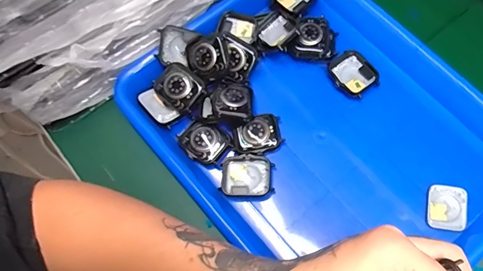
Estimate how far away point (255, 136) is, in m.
0.338
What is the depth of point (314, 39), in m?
0.354
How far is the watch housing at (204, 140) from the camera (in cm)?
34.8
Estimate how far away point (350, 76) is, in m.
0.359
